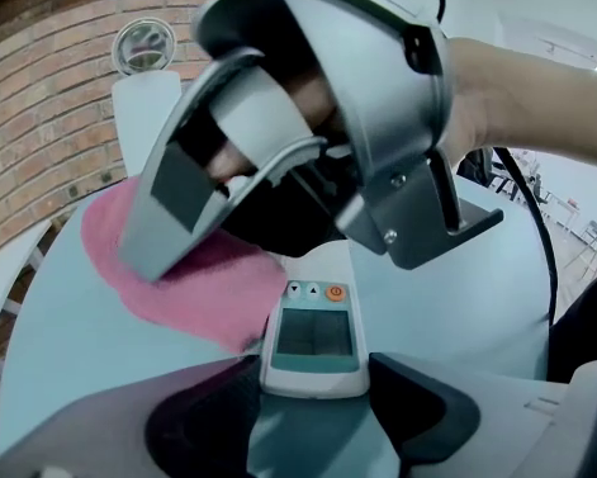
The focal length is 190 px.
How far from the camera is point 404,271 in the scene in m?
0.156

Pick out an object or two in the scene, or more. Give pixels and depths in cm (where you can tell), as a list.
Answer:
- remote control (313,329): 8.2 cm
- blue tabletop (96,350)

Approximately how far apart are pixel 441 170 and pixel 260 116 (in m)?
0.085

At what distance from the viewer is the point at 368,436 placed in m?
0.061

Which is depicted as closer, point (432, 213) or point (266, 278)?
point (432, 213)

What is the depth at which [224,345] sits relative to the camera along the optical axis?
9.6cm

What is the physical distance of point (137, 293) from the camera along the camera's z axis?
10.5cm

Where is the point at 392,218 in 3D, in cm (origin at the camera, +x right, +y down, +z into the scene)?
(4.2, -1.0, 8.0)

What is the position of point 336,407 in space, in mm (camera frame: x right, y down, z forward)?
(18, 86, 76)

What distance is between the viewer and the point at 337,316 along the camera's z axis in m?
0.083

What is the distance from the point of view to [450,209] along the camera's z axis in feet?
0.276

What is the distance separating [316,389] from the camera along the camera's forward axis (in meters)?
0.058

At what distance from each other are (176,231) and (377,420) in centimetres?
13.2

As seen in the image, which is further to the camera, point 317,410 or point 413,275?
point 413,275

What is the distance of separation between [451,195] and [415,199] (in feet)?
0.097

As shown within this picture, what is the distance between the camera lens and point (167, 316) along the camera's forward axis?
9.7 centimetres

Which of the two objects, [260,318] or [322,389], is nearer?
[322,389]

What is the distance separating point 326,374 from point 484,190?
2.151 feet
